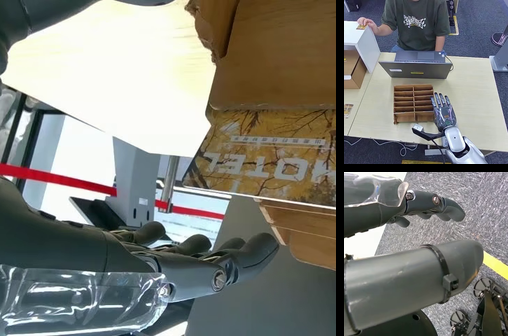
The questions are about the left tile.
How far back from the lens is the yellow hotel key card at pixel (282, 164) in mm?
96 mm
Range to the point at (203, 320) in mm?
301 mm
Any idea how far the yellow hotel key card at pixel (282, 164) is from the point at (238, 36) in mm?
65 mm
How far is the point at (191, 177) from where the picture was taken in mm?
111 mm
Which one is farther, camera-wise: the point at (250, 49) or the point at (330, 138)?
The point at (250, 49)
